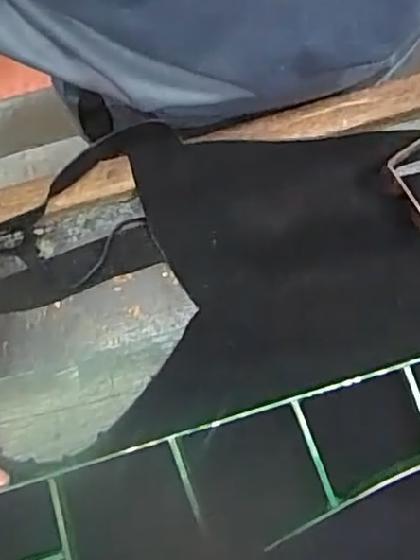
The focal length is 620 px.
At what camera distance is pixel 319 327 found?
461mm

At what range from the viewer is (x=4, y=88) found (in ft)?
4.838

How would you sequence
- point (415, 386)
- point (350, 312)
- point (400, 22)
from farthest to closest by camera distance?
point (350, 312) > point (415, 386) > point (400, 22)

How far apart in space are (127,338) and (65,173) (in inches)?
5.25

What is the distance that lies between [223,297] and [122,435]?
12.2 centimetres

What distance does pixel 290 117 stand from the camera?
0.468m

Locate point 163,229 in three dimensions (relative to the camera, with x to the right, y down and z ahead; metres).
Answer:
(-0.035, -0.039, 0.476)

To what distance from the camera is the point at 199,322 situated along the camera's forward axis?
47.0 cm

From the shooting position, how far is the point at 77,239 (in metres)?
0.499

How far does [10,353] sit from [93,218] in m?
0.121

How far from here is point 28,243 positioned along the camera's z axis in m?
0.495

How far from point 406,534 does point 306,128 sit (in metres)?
0.303

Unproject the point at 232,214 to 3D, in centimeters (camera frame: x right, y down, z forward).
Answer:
(1.8, -5.1, 47.8)

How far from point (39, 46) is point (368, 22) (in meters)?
0.205

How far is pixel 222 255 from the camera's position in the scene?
1.558ft

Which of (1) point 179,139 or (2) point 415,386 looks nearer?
(2) point 415,386

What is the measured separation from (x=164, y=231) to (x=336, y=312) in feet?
0.472

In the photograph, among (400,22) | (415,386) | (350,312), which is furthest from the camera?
(350,312)

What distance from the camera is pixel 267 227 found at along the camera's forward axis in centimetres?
48.0

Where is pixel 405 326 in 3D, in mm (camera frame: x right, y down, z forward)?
(142, 34, 447)

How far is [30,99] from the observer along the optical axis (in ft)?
4.738

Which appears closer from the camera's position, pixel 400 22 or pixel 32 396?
pixel 400 22
